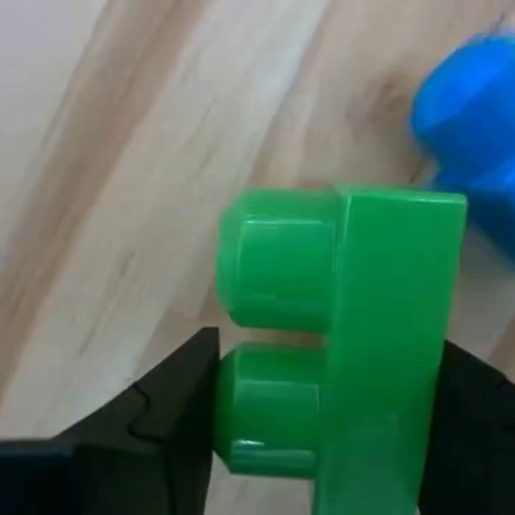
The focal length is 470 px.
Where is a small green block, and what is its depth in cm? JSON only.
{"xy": [345, 336], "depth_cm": 7.7}
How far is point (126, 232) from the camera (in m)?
0.11
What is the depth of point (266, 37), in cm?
10.9
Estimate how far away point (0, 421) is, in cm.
12.0
